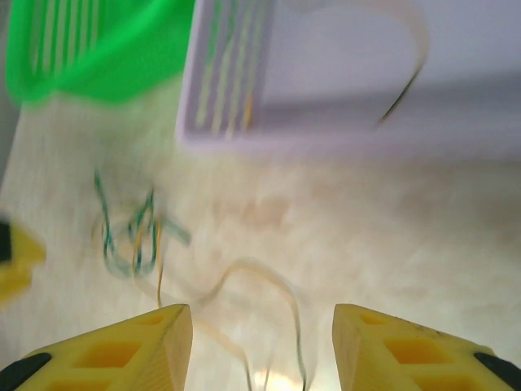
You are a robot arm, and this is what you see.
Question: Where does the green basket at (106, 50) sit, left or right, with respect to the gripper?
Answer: Left.

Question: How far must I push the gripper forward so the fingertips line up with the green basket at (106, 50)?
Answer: 20 cm.

